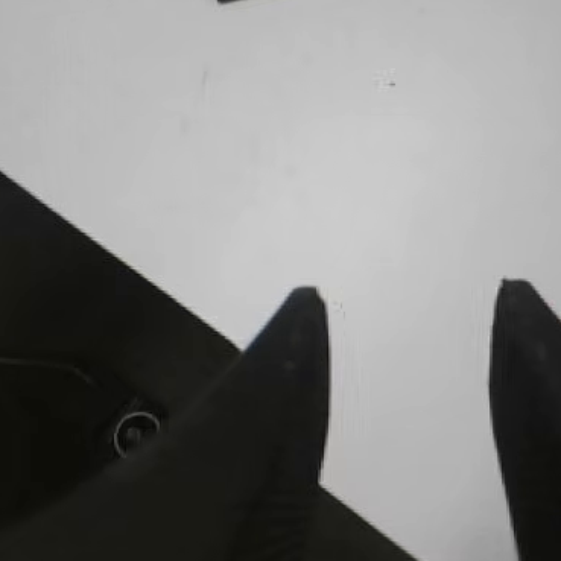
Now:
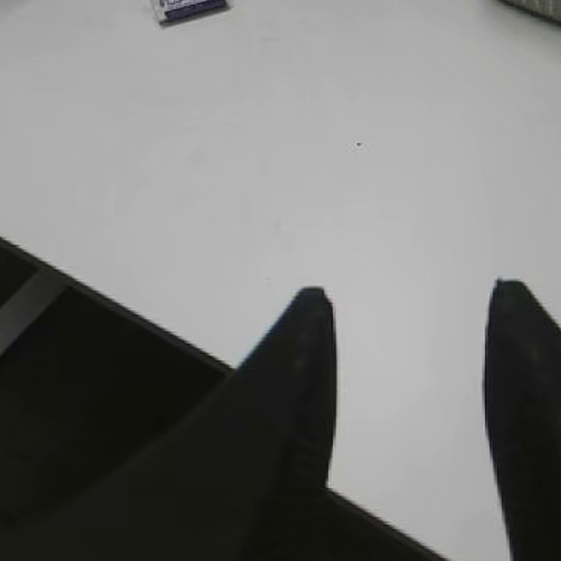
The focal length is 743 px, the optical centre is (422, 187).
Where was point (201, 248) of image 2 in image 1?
[206, 200]
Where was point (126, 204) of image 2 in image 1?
[123, 133]
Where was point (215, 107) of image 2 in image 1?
[227, 14]
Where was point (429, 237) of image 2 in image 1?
[460, 217]
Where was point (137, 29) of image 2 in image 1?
out of view
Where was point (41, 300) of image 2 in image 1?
hidden
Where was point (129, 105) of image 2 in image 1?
out of view
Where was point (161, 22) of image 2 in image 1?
out of view
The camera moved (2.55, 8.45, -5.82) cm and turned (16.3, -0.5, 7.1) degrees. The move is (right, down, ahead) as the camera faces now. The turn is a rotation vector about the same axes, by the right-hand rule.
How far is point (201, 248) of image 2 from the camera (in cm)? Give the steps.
In image 1: (206, 200)
Lens distortion: small
Without the rotation = (206, 200) rotated by (-16.3, 0.5, -7.1) degrees = (219, 446)
Disparity in y = 446 − 248 = 198 px
Pixels from centre = 446 − 187 = 259 px
Depth = (focal length × move down − pixels from centre × move ahead) ÷ disparity = (743 × 8.45 − 259 × (-5.82)) ÷ 198 = (6278.35 − (-1507.38)) ÷ 198 = 7785.73 ÷ 198 = 39.3 cm
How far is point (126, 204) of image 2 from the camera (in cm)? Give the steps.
In image 1: (123, 133)
Lens distortion: small
Without the rotation = (123, 133) rotated by (-16.3, 0.5, -7.1) degrees = (131, 385)
Disparity in y = 385 − 204 = 181 px
Pixels from centre = 385 − 187 = 198 px
Depth = (focal length × move down − pixels from centre × move ahead) ÷ disparity = (743 × 8.45 − 198 × (-5.82)) ÷ 181 = (6278.35 − (-1152.36)) ÷ 181 = 7430.71 ÷ 181 = 41.1 cm
